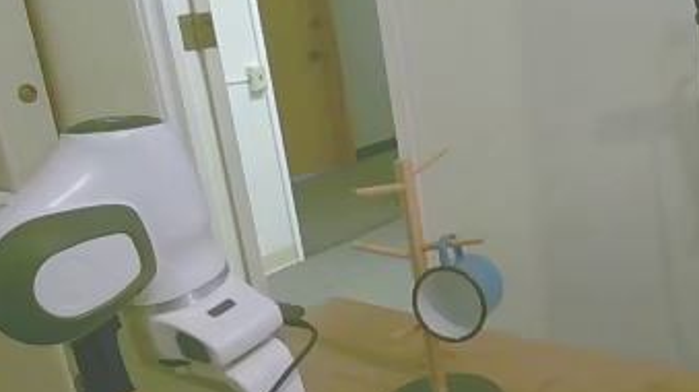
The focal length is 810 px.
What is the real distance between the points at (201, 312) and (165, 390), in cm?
12.6
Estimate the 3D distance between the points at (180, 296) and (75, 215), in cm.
10.4
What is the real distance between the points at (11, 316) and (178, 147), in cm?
16.0
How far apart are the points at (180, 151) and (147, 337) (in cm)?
14.2
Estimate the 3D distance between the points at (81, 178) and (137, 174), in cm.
3.6
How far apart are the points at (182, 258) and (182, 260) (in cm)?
0.2
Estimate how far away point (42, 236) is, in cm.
50.9
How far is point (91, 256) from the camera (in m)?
0.53
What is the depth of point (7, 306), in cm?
50.2
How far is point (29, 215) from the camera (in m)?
0.52
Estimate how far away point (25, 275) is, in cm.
50.1
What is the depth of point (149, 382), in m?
0.70
